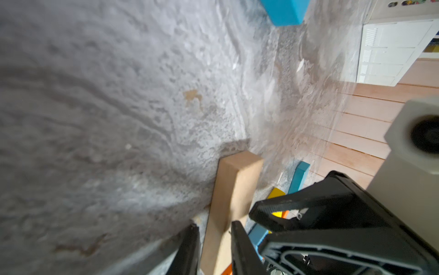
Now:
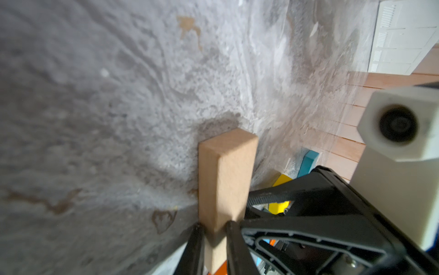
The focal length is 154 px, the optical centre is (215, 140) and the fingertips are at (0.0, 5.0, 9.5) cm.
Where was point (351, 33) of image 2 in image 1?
[336, 57]
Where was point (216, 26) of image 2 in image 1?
[214, 89]
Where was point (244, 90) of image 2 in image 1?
[238, 129]
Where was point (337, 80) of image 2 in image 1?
[325, 97]
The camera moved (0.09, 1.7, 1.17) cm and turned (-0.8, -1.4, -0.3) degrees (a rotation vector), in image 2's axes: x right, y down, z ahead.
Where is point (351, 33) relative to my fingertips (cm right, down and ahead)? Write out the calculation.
Match in image 1: (336, 57)
Lens distortion: small
Without the rotation = (336, 57) rotated by (0.8, 1.4, 0.3) degrees = (344, 53)
Parallax in y = 53 - 33 = 20 px
Pixels from centre = 53 - 140 = -87 px
Depth = (focal length * move down - pixels from centre * move ahead) / parallax = (154 * 1.7 - (-87) * 1.17) / 20 = (261.8 - (-101.79)) / 20 = 363.59 / 20 = 18.2 cm
Right of the camera ≈ 16.1 cm
Down from the camera ≈ -11.9 cm
From the fingertips = (right, down, depth) - fingertips = (16.1, -11.9, 18.2) - (0.0, 5.0, 9.5) = (16.1, -16.9, 8.7) cm
Is that point where the fingertips would close? no
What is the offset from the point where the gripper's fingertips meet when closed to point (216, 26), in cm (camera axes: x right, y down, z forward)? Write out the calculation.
Match in image 1: (214, 89)
Lens distortion: small
Without the rotation = (214, 89) rotated by (0.8, 1.4, 0.3) degrees = (218, 87)
Parallax in y = 87 - 26 = 61 px
Pixels from centre = 87 - 140 = -53 px
Depth = (focal length * move down - pixels from centre * move ahead) / parallax = (154 * 1.7 - (-53) * 1.17) / 61 = (261.8 - (-62.01)) / 61 = 323.81 / 61 = 5.3 cm
Right of the camera ≈ 0.0 cm
Down from the camera ≈ -3.7 cm
From the fingertips = (right, down, depth) - fingertips = (0.0, -3.7, 5.3) - (0.0, 5.0, 9.5) = (0.0, -8.7, -4.2) cm
Is that point where the fingertips would close? no
